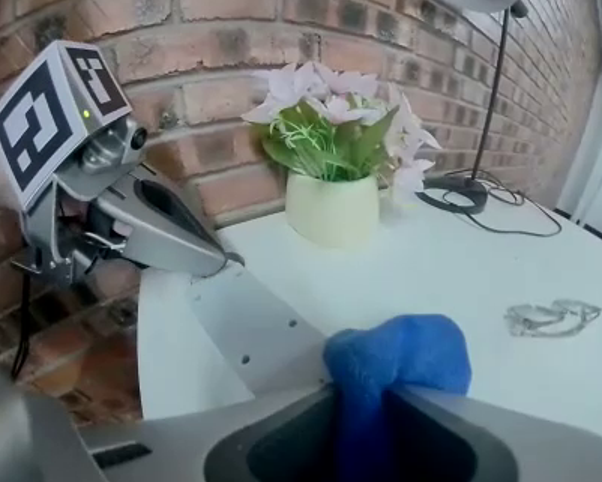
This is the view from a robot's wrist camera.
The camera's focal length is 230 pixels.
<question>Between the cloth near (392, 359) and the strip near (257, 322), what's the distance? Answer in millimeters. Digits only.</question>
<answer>93</answer>
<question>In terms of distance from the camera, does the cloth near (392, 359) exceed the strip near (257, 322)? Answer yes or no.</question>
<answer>No.</answer>
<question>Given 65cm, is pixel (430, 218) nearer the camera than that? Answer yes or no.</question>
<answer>Yes.</answer>
